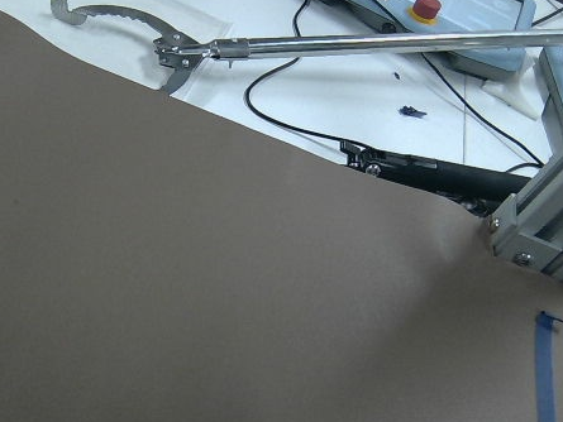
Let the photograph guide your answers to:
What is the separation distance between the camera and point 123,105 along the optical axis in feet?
1.12

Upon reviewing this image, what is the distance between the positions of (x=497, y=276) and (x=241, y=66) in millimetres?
343

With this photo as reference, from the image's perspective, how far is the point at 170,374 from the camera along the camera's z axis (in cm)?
24.4

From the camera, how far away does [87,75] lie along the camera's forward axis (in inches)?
13.74

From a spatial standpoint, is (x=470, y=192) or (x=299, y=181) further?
(x=470, y=192)

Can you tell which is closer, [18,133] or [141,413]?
[141,413]

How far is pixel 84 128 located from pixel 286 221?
12.2cm

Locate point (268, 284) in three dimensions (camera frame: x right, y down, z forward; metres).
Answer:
(-0.006, 0.037, 0.291)

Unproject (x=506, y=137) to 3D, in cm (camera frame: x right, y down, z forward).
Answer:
(24.0, -7.8, 65.3)

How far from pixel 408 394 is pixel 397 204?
0.12 m

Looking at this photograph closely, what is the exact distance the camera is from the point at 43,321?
0.24 meters

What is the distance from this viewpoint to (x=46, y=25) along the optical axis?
0.53 metres

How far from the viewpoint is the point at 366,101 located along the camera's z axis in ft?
2.02

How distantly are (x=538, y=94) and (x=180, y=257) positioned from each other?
590mm

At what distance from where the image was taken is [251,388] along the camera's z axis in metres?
0.25

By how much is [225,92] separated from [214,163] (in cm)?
23.5

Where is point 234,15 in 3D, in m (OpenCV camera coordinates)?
(-0.051, -0.209, 0.643)

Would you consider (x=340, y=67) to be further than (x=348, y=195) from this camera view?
Yes

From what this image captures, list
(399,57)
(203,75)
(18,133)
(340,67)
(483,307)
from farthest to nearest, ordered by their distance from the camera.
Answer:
(399,57) > (340,67) > (203,75) > (483,307) > (18,133)

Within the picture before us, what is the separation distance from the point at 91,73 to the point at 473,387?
27.4cm

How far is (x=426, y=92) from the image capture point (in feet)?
2.17

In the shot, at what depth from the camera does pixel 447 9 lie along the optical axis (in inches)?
28.50

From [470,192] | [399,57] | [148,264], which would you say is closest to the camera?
[148,264]
